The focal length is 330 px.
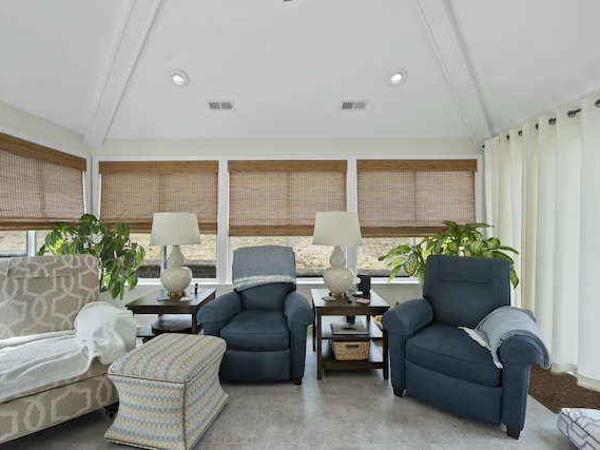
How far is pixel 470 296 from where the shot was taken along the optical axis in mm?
2501

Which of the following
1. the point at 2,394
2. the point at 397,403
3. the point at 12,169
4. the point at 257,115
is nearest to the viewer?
the point at 2,394

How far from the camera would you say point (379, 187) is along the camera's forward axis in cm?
392

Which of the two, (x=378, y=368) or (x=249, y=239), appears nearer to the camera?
(x=378, y=368)

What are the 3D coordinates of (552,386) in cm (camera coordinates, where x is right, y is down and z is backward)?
(191, 123, -259)

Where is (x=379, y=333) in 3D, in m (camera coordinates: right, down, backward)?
(0.64, 0.89, -2.74)

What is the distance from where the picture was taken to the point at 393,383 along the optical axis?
2363 millimetres

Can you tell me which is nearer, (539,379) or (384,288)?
(539,379)

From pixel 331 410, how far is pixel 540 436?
1.21 metres

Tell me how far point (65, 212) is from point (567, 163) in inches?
184

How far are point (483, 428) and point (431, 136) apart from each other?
2.96m

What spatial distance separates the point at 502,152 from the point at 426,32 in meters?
1.54

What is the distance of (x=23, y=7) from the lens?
7.41 feet

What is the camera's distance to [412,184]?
393 centimetres

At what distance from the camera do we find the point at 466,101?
3.45 meters

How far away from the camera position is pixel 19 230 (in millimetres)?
2879

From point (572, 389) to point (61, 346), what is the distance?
3.57 metres

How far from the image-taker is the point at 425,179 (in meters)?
3.94

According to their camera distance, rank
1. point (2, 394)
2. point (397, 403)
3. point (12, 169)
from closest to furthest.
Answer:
point (2, 394), point (397, 403), point (12, 169)

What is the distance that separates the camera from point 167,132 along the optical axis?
3.74 metres

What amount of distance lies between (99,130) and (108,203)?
0.82 meters

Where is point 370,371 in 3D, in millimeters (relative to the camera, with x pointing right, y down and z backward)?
(594, 1238, -2830)
